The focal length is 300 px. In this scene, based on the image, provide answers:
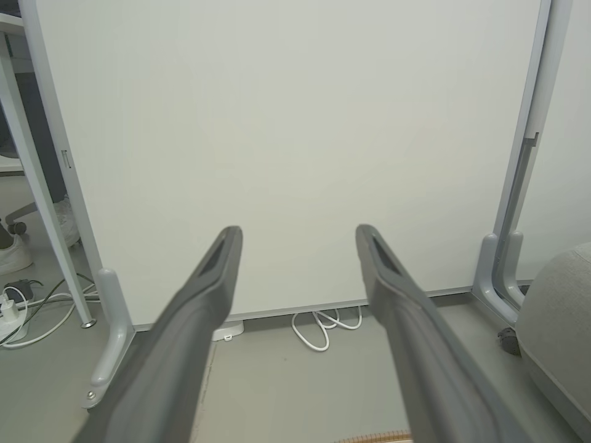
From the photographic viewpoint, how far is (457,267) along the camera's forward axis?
0.797 m

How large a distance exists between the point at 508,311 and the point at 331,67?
73.1 centimetres

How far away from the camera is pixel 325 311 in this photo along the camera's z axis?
0.879 m

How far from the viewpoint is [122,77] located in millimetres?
542

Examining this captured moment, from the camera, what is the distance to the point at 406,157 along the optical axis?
2.157 feet

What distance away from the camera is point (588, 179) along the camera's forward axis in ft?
2.375

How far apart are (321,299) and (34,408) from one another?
67.7 centimetres

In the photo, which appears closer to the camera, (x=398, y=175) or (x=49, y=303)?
(x=398, y=175)

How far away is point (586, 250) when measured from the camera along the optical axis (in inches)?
19.47

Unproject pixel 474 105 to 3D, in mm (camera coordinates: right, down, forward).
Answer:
(393, -255, 627)

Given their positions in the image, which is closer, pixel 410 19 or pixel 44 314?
pixel 410 19

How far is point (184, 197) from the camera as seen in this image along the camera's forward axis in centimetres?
64.3

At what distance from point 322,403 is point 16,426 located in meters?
0.630

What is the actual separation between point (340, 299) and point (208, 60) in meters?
0.627

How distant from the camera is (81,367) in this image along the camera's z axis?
745mm

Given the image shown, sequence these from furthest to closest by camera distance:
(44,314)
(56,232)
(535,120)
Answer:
(44,314)
(56,232)
(535,120)

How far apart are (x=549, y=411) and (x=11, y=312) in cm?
136.2

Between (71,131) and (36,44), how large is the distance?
152mm

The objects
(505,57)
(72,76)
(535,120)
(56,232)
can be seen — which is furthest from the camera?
(56,232)

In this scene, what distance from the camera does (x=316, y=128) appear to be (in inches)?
24.16

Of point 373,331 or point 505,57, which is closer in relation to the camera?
point 505,57

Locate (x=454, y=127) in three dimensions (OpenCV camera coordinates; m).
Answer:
(0.354, -0.210, 0.642)

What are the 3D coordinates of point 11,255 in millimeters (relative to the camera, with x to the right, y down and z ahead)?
(-1110, 132, 1176)
